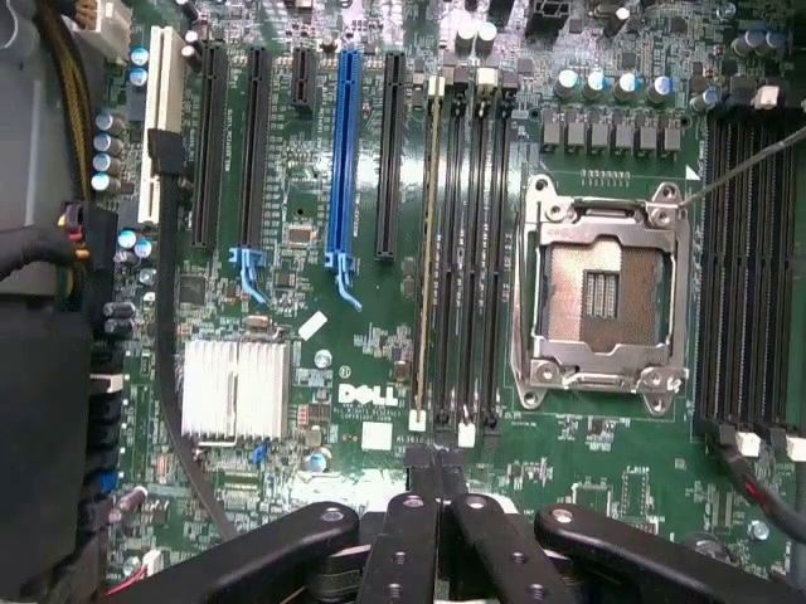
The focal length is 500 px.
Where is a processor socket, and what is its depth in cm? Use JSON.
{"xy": [606, 296], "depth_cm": 21.6}
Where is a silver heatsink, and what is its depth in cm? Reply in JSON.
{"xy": [233, 389], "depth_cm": 21.3}
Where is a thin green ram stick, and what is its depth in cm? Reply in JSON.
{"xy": [428, 252], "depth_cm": 21.5}
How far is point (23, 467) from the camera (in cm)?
16.8
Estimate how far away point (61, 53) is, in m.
0.20
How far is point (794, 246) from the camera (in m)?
0.22
